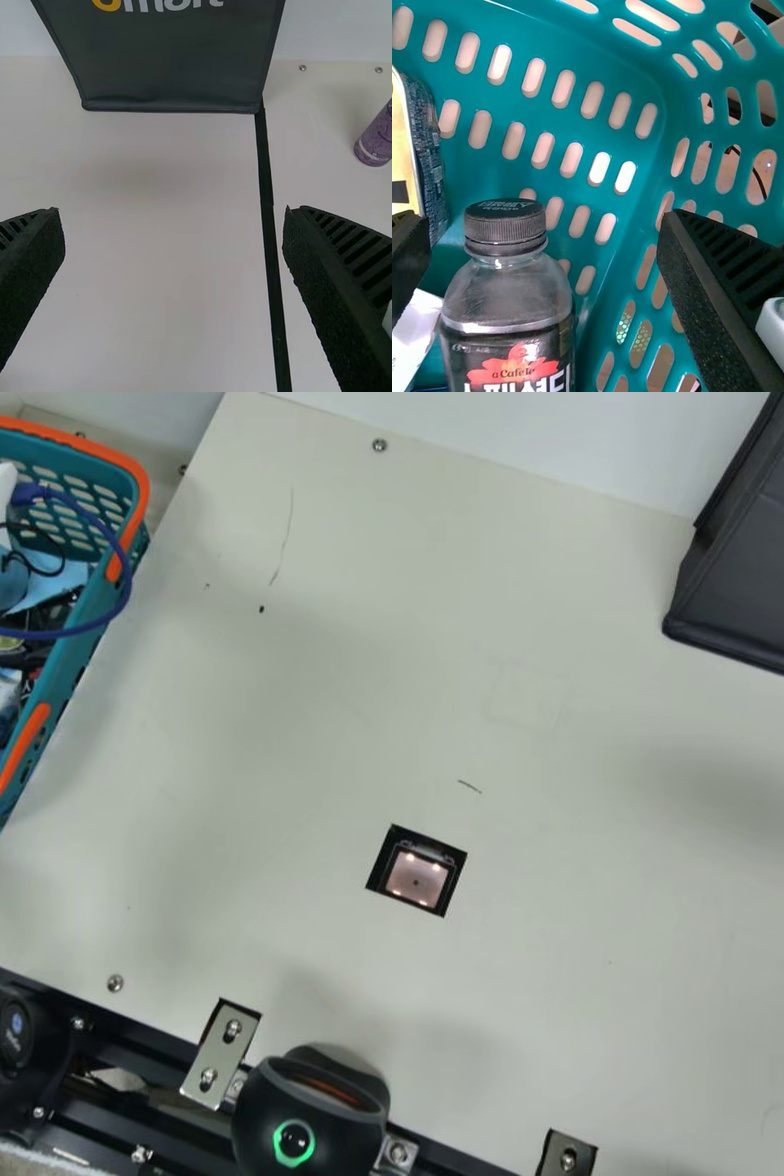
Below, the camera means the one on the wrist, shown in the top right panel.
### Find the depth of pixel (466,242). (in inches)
5.9 inches.

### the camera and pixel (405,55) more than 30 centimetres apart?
No.

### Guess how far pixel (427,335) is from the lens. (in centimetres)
15.8 centimetres.

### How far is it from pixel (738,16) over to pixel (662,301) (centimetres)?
12.5 centimetres.

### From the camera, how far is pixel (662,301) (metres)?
0.161 metres.

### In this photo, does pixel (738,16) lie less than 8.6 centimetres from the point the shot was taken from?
No.

